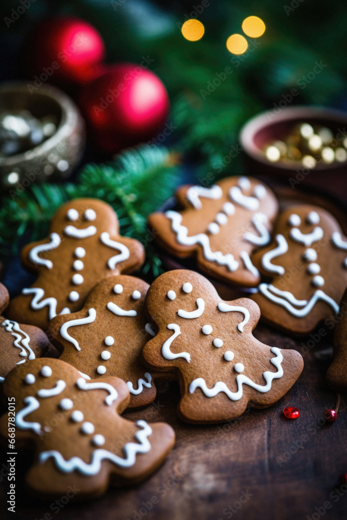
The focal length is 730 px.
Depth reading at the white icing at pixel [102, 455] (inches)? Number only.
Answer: 13.3
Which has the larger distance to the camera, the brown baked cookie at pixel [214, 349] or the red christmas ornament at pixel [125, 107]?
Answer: red christmas ornament
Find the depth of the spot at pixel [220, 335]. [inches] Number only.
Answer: 15.0
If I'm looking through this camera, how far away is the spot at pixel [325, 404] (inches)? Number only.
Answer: 14.7
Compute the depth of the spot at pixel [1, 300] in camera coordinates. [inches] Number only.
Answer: 15.6
